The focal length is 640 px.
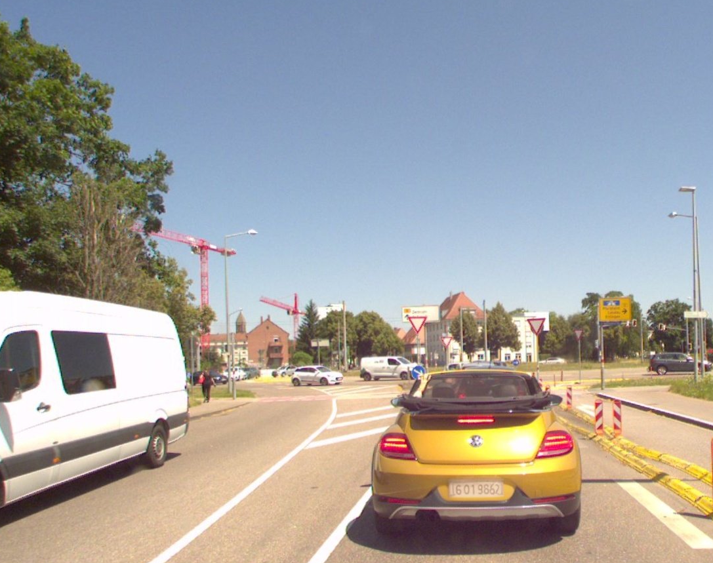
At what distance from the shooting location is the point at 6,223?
2222 cm

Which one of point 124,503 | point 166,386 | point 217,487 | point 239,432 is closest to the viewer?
point 124,503

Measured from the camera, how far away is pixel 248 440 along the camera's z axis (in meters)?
14.1

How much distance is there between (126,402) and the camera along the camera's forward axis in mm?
9800

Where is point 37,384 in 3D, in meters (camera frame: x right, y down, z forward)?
(-3.30, 1.14, 7.49)

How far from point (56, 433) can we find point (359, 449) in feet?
16.0

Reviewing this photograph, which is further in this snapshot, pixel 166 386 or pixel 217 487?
pixel 166 386

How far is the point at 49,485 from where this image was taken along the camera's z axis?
7855 millimetres

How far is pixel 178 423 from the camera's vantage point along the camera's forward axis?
39.0ft

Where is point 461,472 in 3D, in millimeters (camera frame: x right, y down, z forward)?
(814, 1442, 4684)

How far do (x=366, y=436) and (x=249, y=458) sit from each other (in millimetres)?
2905

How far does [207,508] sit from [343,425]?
9250 millimetres

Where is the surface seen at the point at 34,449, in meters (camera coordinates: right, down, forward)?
(-3.42, 1.86, 7.58)

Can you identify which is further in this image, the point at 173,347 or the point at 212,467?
the point at 173,347

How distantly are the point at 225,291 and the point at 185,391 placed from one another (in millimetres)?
29164

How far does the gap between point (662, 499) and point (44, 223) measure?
21899mm

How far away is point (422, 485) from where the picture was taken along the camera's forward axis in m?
4.76

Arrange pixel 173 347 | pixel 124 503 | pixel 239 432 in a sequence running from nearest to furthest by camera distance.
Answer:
pixel 124 503
pixel 173 347
pixel 239 432

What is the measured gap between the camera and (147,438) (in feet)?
33.9

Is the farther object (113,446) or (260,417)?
(260,417)

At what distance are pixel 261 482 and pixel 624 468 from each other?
491 centimetres

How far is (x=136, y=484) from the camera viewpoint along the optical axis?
9.33 m

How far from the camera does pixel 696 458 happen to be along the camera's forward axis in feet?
28.0
